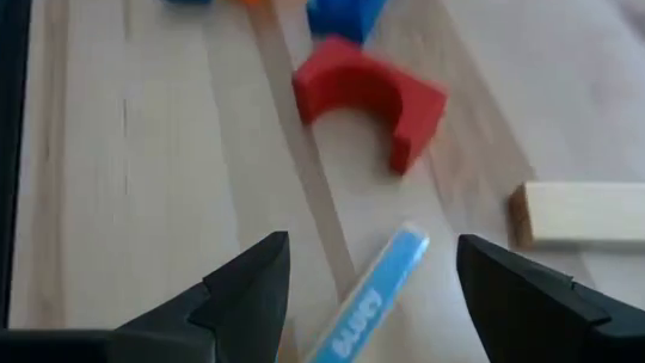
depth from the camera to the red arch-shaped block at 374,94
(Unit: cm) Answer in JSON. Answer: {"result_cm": 17.0}
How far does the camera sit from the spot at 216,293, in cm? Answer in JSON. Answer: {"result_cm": 7.1}
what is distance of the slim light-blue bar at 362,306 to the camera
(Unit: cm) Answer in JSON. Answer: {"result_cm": 12.3}
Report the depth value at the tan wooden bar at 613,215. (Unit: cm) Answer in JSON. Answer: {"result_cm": 13.5}
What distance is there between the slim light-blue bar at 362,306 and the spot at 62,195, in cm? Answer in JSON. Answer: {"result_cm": 14.4}
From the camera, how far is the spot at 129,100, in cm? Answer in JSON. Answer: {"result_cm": 19.5}
